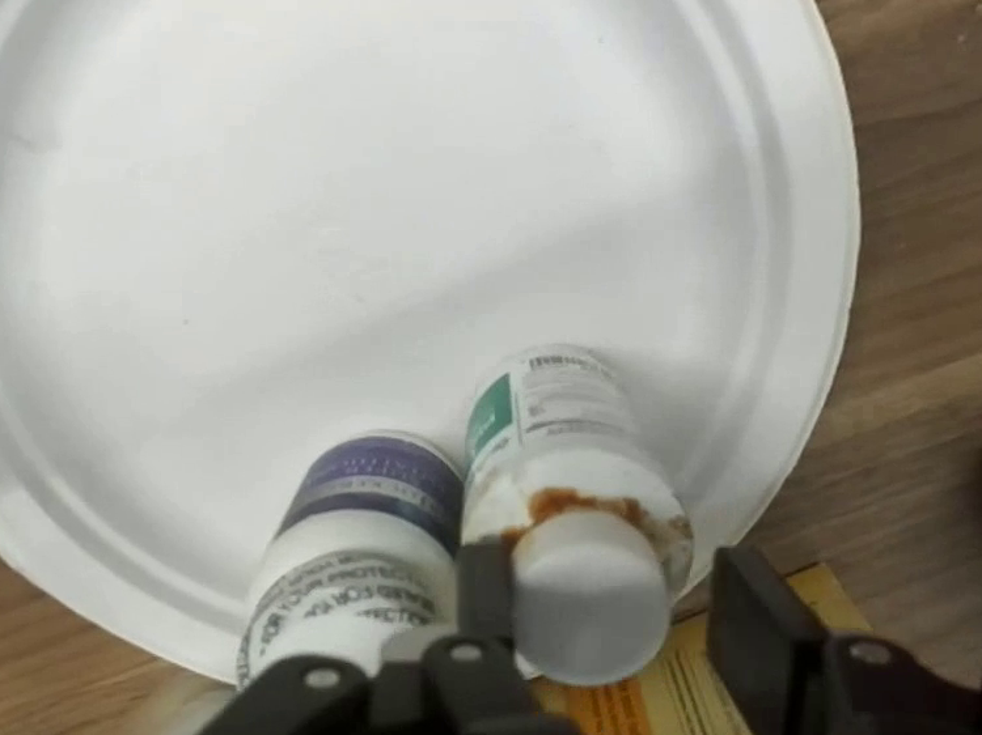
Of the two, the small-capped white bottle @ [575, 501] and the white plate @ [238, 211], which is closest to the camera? small-capped white bottle
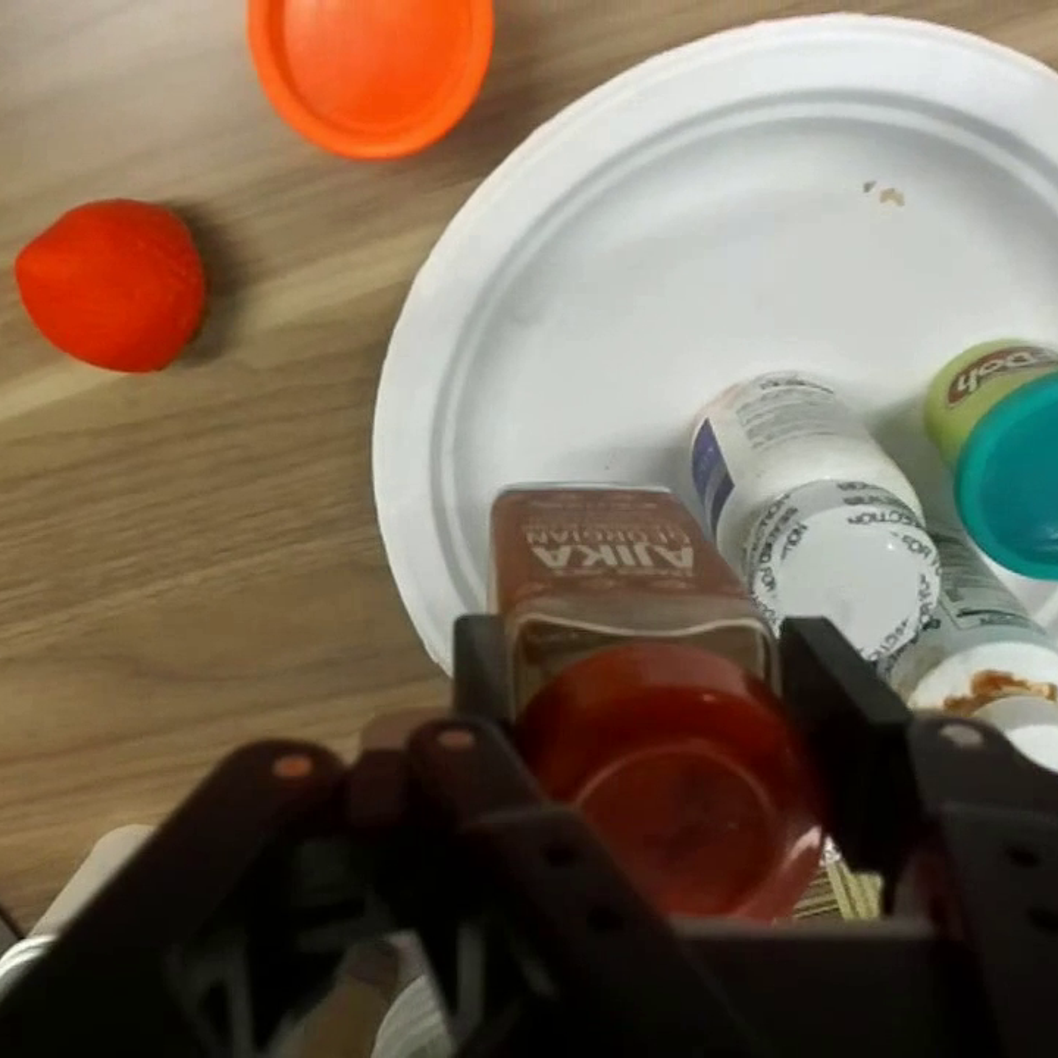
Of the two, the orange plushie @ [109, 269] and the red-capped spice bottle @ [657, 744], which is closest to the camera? red-capped spice bottle
